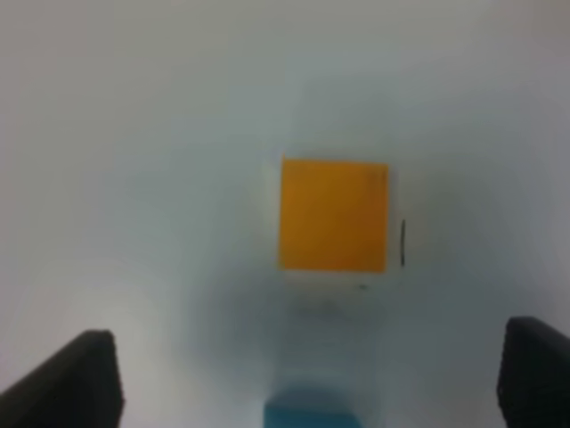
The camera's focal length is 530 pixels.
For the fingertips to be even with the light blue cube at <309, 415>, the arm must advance 7.4 centimeters.
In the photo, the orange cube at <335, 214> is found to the right of the gripper.
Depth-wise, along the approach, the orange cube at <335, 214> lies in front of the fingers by 7.8 centimeters.
